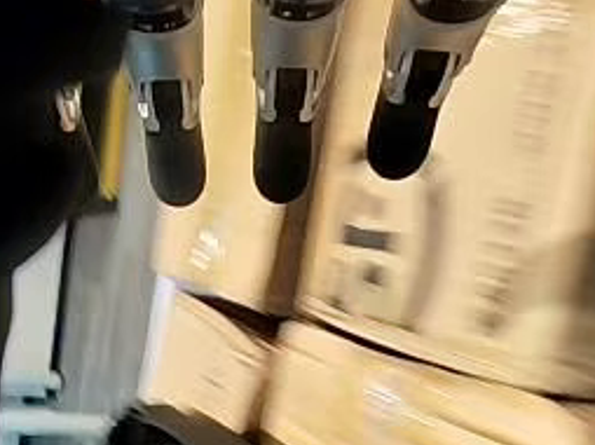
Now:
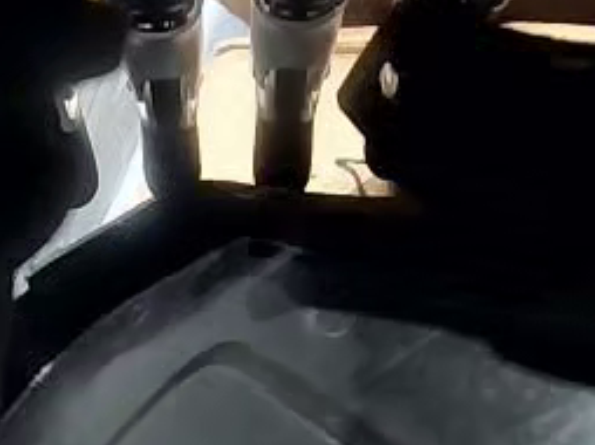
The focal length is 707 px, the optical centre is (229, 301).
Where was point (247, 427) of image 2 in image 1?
out of view
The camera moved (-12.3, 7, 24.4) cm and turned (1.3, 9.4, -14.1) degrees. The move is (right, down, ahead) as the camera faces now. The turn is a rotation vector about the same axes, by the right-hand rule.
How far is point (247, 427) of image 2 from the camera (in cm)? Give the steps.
In image 1: out of view, so can't triangulate
Depth by eye ≈ 13.0 cm
